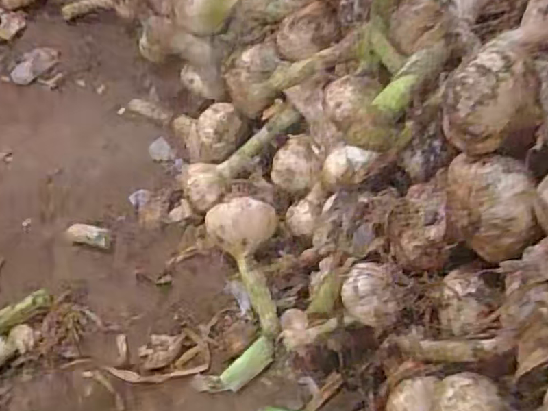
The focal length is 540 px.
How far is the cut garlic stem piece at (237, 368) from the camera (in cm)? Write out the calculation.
Endpoints: (196, 389), (273, 342)
True size ≈ 6.7 cm
Size in pixels = √((273 - 196)² + (389 - 342)²) = 90 px
Distance = focal length × true size / size in pixels = 540 × 6.7 / 90 = 40.2 cm
